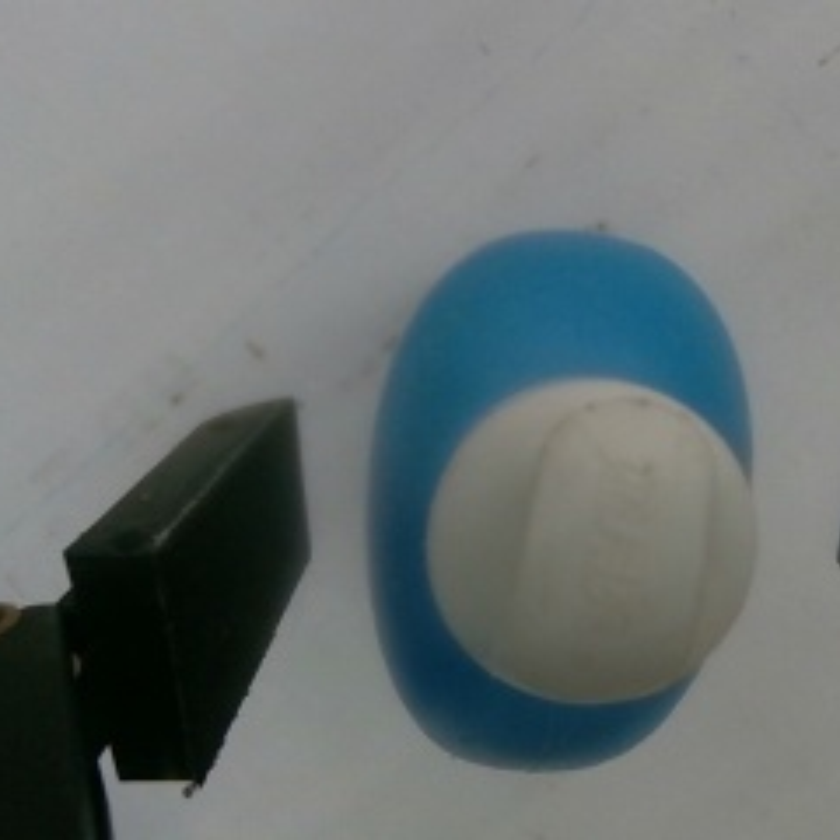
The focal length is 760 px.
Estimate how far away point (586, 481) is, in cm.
6.6
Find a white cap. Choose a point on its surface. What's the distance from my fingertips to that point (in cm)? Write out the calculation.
Where the fingertips would meet: pixel (566, 471), depth ≈ 11.4 cm
White cap: pixel (589, 516), depth ≈ 6.6 cm
Forward = object depth − fingertip depth = 6.6 − 11.4 = -4.8 cm
Right of the fingertips ≈ -0.2 cm
Down from the fingertips ≈ 0.1 cm
Straight-line distance = √(forward² + right² + down²) = √((-4.8)² + (-0.2)² + 0.1²) = 4.8 cm
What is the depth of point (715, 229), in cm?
25.6
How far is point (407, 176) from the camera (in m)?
0.25
